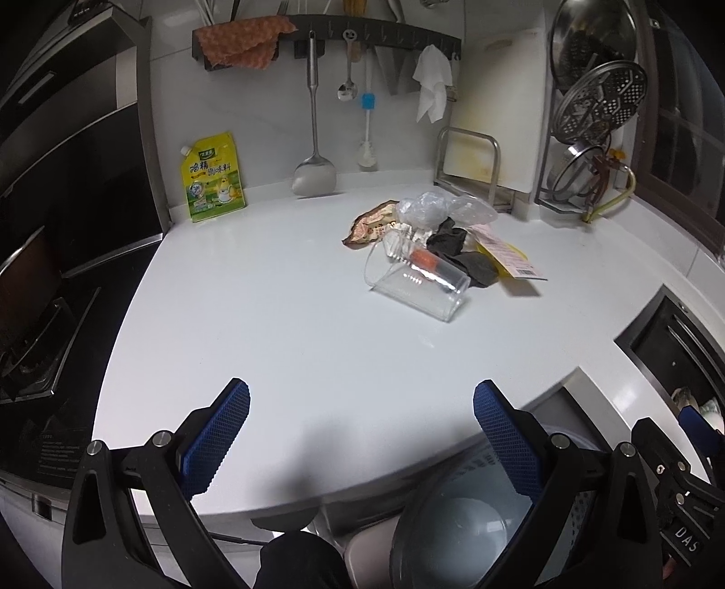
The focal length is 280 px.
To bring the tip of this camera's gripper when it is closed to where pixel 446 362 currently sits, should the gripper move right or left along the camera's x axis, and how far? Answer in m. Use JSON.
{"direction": "right", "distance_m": 0.074}

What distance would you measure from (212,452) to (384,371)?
0.560ft

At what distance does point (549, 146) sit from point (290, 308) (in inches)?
23.38

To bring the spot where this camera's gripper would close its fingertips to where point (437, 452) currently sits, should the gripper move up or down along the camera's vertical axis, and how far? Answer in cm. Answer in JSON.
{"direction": "down", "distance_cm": 7.1}

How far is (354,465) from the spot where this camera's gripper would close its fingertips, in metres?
0.082

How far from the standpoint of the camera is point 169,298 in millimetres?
301

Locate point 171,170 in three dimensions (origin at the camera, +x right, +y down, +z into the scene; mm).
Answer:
(-415, -288, 445)

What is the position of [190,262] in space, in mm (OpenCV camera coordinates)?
(-268, -64, 370)

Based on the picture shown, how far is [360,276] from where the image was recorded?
1.111ft

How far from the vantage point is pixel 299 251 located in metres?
0.387

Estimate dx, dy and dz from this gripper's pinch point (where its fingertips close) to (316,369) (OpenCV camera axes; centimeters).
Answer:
(-4.0, 2.1, 9.9)

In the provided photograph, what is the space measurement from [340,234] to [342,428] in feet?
1.039

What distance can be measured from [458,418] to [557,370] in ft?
0.411

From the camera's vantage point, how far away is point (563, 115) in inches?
13.26

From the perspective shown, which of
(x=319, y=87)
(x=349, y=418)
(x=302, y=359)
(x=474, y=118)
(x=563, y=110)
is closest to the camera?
(x=349, y=418)

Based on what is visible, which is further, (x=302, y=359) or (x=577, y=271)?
(x=577, y=271)

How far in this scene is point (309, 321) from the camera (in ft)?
0.901

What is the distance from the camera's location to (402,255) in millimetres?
341

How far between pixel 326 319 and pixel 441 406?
0.140 meters

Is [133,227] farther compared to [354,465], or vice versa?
[133,227]

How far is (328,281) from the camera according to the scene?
0.328 metres

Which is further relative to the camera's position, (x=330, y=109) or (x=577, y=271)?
(x=330, y=109)

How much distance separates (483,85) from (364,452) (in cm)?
70.4

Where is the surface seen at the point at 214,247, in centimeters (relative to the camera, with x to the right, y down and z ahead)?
(-24.4, -9.2, 40.5)

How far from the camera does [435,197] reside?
31.1cm

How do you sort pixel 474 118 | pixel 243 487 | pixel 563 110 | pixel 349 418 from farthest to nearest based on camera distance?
pixel 474 118, pixel 563 110, pixel 349 418, pixel 243 487

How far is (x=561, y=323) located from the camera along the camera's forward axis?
0.273 metres
